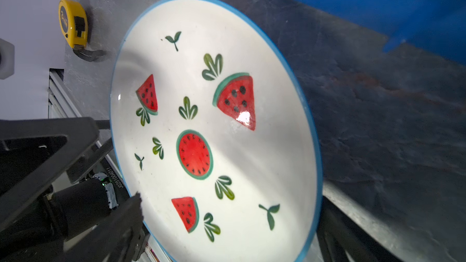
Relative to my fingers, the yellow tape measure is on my left.
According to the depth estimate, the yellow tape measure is 25.4 cm from the camera.
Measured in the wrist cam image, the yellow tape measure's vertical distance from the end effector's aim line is 7.7 cm up.
